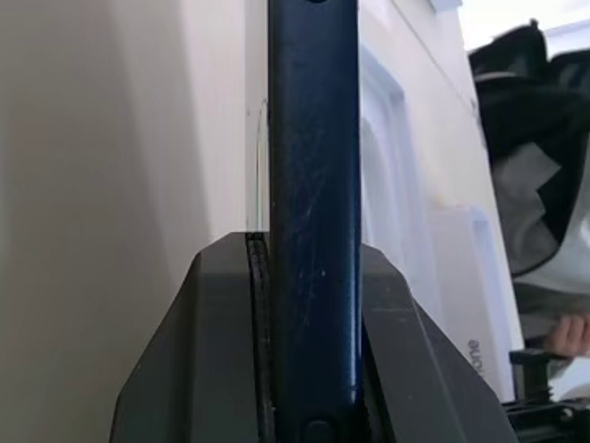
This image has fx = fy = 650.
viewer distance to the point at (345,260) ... 0.064 meters
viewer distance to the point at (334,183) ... 0.064 meters
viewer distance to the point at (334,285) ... 0.063 meters
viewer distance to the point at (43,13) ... 0.111 meters
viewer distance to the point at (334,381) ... 0.063 meters
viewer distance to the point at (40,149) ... 0.104 meters
